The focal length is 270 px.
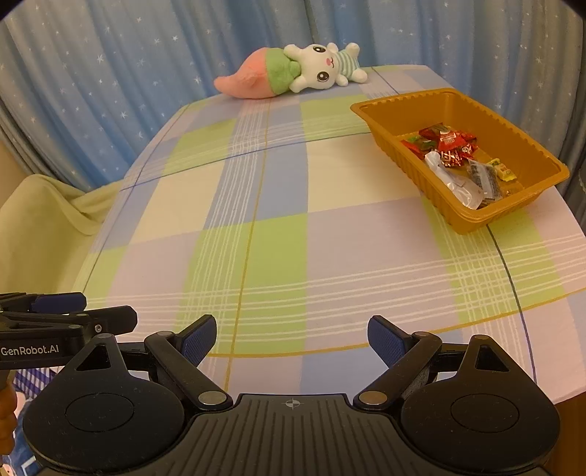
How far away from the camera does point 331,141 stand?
0.43m

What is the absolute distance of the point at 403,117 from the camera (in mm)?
379

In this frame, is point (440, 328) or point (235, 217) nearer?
point (440, 328)

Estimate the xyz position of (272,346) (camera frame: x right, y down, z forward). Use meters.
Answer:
(-0.018, 0.087, 0.246)

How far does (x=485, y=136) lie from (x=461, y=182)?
0.15 m

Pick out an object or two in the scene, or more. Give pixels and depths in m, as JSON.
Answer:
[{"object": "orange plastic tray", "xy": [399, 106], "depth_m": 0.368}, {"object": "plush toy", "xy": [293, 71], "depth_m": 0.537}, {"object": "plaid cloth", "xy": [278, 227], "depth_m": 0.336}]

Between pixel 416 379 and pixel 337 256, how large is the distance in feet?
0.74

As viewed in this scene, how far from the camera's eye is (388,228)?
0.970 feet

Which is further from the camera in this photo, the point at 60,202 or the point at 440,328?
the point at 60,202

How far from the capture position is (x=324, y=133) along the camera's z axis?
44.3cm

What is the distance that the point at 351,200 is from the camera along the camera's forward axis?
335mm

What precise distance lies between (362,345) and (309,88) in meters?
0.61

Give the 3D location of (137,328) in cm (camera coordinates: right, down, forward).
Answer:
(-19.1, 9.3, 29.3)

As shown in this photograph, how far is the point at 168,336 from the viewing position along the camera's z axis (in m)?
0.09

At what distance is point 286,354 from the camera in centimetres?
23.8

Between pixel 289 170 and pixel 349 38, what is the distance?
64.1 cm

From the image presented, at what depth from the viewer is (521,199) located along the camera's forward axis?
19.7cm

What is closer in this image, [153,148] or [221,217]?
[221,217]
